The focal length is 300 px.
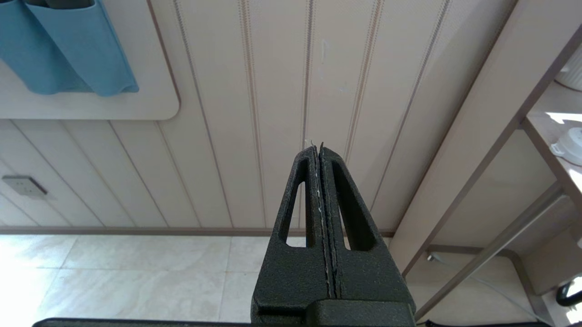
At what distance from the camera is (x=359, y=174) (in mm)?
864

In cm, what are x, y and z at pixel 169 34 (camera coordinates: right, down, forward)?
(-22.5, -24.6, 53.9)

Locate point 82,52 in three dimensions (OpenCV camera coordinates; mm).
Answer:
(-372, -205, 518)

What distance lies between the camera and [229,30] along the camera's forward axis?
53.2cm

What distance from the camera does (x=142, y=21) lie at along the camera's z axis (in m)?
0.51

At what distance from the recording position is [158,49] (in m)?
0.55

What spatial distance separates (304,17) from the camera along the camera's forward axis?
1.685 feet

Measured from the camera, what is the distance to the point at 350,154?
0.79 meters

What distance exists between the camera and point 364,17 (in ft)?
1.70

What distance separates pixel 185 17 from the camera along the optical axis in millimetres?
515

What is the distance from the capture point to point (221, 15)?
20.19 inches
